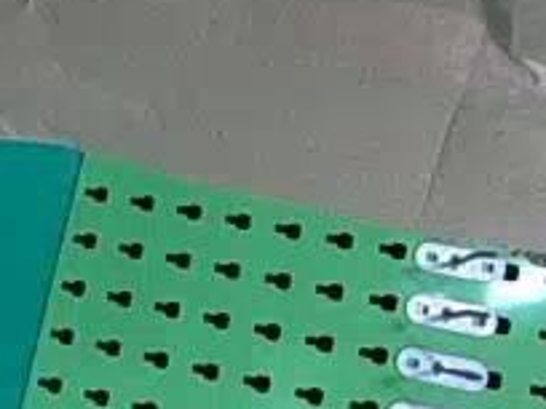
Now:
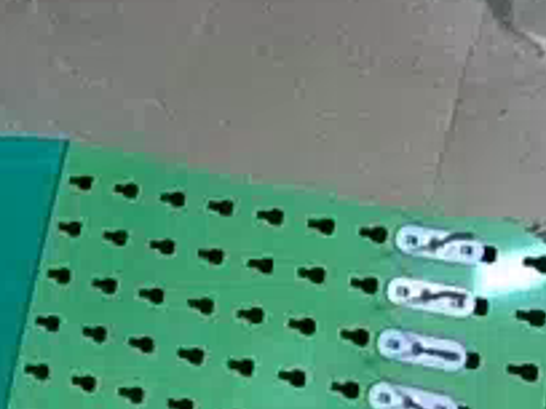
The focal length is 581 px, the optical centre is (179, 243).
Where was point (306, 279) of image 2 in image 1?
[324, 295]
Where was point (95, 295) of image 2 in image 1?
[109, 308]
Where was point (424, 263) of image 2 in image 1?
[445, 280]
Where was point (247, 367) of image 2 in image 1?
[263, 384]
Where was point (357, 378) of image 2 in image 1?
[375, 397]
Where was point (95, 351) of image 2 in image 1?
[108, 365]
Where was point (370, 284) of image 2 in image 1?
[390, 301]
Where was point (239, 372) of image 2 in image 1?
[255, 389]
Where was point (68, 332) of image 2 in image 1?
[81, 346]
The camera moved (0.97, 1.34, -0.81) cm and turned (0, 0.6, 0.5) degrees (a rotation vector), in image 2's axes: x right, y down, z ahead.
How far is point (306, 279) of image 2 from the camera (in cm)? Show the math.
Match in image 1: (324, 295)
Lens distortion: small
Corrected for the turn = (324, 295) rotated by (0, -0.6, -0.5) degrees = (318, 294)
Parallax in y = 294 - 279 = 15 px
Pixels from centre = 294 - 243 = 51 px
Depth = (focal length × move down - pixels from centre × move ahead) / parallax = (581 × 1.34 - 51 × (-0.81)) / 15 = (778.54 - (-41.31)) / 15 = 819.85 / 15 = 54.7 cm
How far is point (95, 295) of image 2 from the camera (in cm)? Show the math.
Match in image 1: (109, 308)
Lens distortion: small
Corrected for the turn = (109, 308) rotated by (0, -0.6, -0.5) degrees = (103, 309)
Parallax in y = 309 - 295 = 14 px
Pixels from centre = 309 - 243 = 66 px
Depth = (focal length × move down - pixels from centre × move ahead) / parallax = (581 × 1.34 - 66 × (-0.81)) / 14 = (778.54 - (-53.46)) / 14 = 832 / 14 = 59.4 cm
